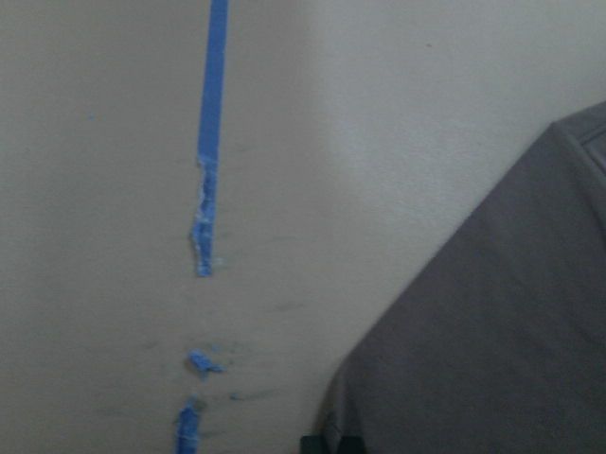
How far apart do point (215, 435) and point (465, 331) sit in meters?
0.106

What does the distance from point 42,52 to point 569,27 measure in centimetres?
30.9

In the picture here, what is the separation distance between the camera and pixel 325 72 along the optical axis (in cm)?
23.8

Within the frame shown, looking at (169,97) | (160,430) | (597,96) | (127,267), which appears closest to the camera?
(160,430)

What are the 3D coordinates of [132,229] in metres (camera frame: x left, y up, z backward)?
(0.073, 0.000, -0.188)

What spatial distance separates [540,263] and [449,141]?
7.4 cm

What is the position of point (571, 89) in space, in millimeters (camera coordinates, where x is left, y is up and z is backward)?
(-153, 80, -251)

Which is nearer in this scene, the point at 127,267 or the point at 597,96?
the point at 127,267

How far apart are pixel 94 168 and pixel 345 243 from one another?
0.118m

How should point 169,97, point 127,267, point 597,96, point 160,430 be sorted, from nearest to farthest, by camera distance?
point 160,430 → point 127,267 → point 169,97 → point 597,96

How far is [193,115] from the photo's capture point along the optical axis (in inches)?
8.53

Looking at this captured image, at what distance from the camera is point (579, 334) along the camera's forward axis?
186mm

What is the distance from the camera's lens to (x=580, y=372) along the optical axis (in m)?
0.179

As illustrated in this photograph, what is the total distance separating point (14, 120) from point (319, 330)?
0.172m

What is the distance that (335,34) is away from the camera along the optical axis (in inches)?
9.92

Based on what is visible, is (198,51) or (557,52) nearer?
(198,51)

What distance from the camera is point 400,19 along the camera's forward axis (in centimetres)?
26.3

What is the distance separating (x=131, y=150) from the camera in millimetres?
205

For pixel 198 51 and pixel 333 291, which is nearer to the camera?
pixel 333 291

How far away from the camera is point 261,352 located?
0.558ft

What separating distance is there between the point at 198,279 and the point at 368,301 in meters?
0.071

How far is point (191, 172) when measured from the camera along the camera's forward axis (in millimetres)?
202

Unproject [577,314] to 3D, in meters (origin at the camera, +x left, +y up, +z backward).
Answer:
(-0.118, -0.037, -0.190)
